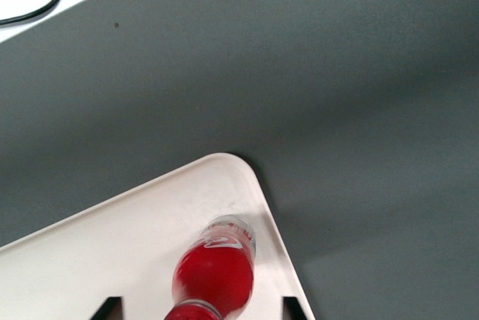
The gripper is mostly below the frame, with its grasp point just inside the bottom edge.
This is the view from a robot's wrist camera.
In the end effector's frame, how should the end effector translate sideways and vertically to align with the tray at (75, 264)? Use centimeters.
Left by 13.5 cm; down by 3.4 cm.

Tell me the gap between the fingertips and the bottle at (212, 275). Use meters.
0.025 m.

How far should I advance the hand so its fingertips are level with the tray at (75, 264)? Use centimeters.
16.1 cm.

